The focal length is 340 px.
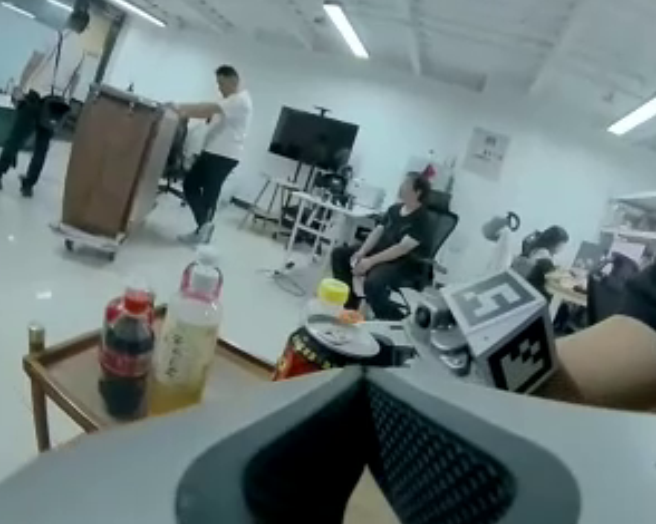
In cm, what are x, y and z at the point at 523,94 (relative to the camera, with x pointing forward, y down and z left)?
(387.2, -228.8, -276.9)

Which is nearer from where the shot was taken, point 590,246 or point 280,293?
point 280,293

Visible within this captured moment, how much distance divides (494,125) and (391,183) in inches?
66.44

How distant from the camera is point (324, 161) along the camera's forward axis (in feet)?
15.71

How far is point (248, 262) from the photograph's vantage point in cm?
355.2

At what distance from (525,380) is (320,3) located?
186.57 inches

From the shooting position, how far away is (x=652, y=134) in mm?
3230

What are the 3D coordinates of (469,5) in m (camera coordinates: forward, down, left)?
(2.494, -2.477, -1.382)

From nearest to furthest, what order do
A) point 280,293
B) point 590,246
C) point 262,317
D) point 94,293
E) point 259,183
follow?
point 94,293, point 262,317, point 280,293, point 590,246, point 259,183

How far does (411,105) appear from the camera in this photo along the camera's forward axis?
435.7 centimetres

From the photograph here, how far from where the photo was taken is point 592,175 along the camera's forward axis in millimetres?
3735

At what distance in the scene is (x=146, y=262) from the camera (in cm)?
255.2

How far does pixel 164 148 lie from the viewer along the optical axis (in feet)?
8.15

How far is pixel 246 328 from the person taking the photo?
245.2cm

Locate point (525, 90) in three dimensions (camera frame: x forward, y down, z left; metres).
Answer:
(3.847, -2.352, -2.805)

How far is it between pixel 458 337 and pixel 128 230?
2.51 meters

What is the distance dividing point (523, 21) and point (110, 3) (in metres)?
6.62

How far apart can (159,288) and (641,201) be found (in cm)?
541.2

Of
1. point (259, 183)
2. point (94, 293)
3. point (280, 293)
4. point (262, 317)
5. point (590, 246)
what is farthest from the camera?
point (259, 183)

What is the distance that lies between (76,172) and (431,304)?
235.2cm

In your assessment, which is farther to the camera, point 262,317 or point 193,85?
point 193,85

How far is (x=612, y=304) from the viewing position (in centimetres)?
144.1

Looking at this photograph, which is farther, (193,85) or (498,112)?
(193,85)
